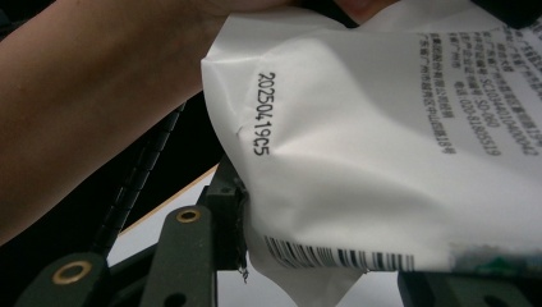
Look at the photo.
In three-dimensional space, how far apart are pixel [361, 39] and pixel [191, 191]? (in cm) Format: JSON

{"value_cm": 38.1}

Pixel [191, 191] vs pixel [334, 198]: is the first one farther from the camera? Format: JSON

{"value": true}

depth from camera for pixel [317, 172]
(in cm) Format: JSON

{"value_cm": 6.4}

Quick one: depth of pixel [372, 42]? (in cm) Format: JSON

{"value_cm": 7.5}

